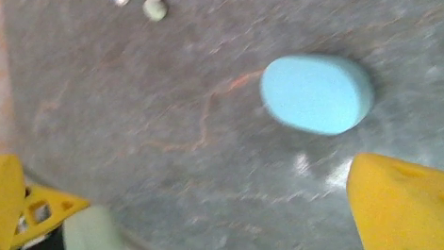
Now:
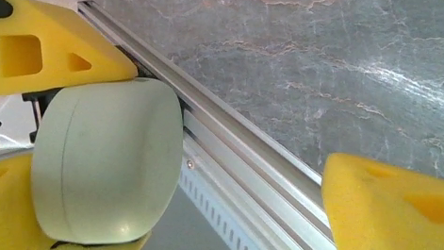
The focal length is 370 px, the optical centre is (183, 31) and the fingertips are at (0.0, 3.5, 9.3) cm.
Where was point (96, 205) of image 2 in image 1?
out of view
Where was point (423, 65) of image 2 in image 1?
[275, 186]
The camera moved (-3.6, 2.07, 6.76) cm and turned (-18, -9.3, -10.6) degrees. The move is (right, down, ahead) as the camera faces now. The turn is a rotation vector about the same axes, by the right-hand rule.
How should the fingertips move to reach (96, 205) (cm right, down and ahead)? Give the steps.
In image 1: out of view, so can't triangulate
Depth by eye ≈ 7.9 cm
Right of the camera = (x - centre x) × depth / focal length = (96 - 183) × 7.9 / 370 = -1.9 cm
Down from the camera = (y - centre y) × depth / focal length = (205 - 31) × 7.9 / 370 = 3.7 cm
Offset = (right, down, depth) - fingertips = (-1.9, 3.7, 7.9) - (0.0, 3.5, 9.3) = (-1.9, 0.2, -1.4) cm
Would closing now pinch that exact spot? yes
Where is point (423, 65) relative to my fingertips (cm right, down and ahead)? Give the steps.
In image 1: (275, 186)
Lens distortion: small
With the camera's turn undone = (275, 186) rotated by (18, 9.3, 10.6) degrees = (312, 85)
Shift in x = 312 - 423 = -111 px
Pixels from centre = 312 - 183 = 129 px
Depth = (focal length × move right - pixels from centre × move ahead) / shift = (370 × (-3.6) - 129 × 6.76) / (-111) = (-1332 - 872.04) / (-111) = -2204.04 / (-111) = 19.9 cm
Right of the camera ≈ 13.1 cm
Down from the camera ≈ 1.8 cm
Offset = (right, down, depth) - fingertips = (13.1, 1.8, 19.9) - (0.0, 3.5, 9.3) = (13.1, -1.7, 10.6) cm
Would closing now pinch that exact spot? no
